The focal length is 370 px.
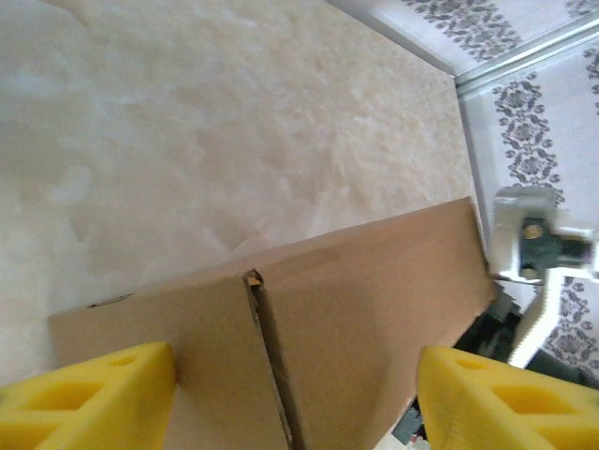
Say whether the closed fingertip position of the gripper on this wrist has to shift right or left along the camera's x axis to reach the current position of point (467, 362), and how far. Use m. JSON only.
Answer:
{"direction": "right", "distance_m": 0.038}

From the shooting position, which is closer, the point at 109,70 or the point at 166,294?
the point at 166,294

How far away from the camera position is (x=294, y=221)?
308 mm

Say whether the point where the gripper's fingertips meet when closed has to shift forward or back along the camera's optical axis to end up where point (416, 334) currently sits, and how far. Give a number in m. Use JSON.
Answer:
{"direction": "forward", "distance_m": 0.033}

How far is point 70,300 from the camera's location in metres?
0.19

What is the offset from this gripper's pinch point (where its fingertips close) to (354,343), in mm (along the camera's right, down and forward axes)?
(16, -3, 5)

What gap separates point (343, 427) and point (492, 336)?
137mm

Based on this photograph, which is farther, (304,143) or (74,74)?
(304,143)

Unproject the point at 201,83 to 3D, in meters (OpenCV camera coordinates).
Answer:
(-0.067, -0.105, 0.266)

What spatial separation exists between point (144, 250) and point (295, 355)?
0.16 metres

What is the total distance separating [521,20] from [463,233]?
0.52m

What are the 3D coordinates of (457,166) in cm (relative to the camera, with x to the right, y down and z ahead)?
(25.8, -9.7, 57.7)

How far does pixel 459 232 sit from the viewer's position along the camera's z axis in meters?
0.18

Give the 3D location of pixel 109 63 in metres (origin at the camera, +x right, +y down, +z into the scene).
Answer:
(-0.112, -0.100, 0.222)

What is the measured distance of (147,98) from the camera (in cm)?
23.5

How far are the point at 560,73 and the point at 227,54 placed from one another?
0.58 meters

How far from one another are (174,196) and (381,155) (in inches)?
10.39

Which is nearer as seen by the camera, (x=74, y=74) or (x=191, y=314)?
(x=191, y=314)

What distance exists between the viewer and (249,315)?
0.258 feet

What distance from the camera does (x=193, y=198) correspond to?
24.6 centimetres

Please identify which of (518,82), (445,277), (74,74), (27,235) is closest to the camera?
(445,277)

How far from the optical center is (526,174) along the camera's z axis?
62.6cm

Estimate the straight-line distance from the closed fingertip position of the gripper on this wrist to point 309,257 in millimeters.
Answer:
27

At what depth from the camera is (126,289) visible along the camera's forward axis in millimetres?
207

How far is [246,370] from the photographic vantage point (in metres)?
0.08

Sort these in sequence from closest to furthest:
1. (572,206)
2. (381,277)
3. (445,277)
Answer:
1. (381,277)
2. (445,277)
3. (572,206)

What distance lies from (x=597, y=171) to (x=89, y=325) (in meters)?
0.70
